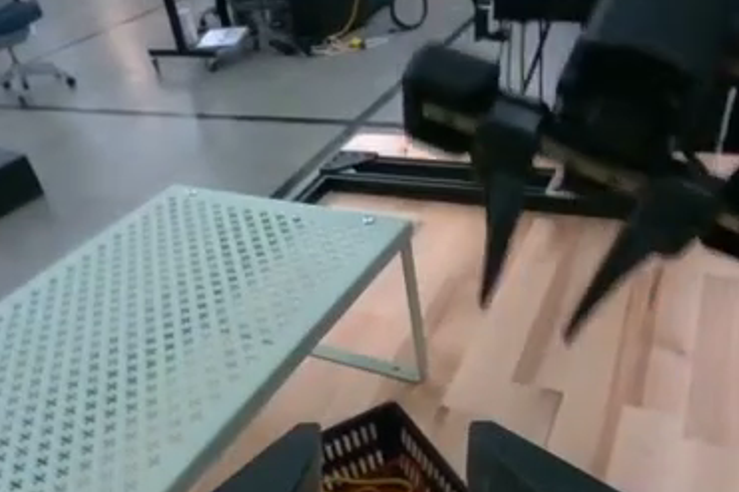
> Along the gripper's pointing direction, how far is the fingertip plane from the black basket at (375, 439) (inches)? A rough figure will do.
That'd be 13 in.
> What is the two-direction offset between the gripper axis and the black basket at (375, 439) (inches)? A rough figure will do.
The gripper should go 1 in right and 7 in down.
